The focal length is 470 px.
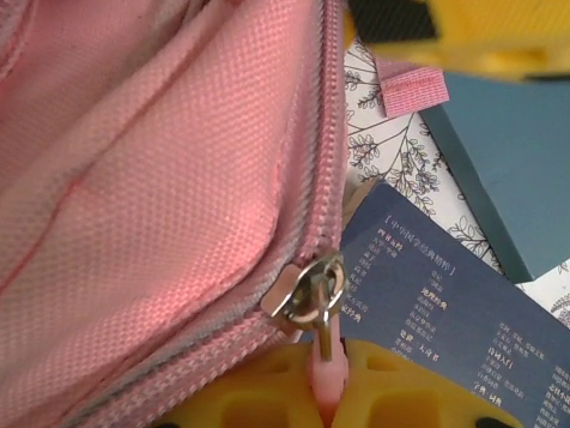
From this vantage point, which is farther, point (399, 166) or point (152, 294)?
point (399, 166)

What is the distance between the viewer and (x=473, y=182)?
185mm

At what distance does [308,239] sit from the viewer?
0.236 ft

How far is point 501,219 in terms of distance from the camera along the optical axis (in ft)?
0.58

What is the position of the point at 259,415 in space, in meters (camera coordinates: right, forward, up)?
(-0.004, 0.072, -0.030)

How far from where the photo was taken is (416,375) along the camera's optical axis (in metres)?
0.07

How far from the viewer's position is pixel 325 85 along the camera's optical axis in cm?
8.0

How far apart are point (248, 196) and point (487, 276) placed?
13.4 cm

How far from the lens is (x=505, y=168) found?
0.19 m

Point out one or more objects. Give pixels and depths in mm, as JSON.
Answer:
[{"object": "metal slider", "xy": [310, 293], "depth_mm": 69}]

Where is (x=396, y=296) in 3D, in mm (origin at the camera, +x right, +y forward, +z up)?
(39, 161, -29)

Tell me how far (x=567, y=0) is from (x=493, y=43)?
0.038 feet

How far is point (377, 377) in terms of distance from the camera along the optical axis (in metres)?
0.08

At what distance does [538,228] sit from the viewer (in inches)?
7.10

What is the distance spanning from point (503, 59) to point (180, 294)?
67 millimetres

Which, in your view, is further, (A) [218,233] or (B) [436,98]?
(B) [436,98]

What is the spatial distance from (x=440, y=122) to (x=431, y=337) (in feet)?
0.29

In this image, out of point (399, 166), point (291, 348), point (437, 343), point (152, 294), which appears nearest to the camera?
point (152, 294)
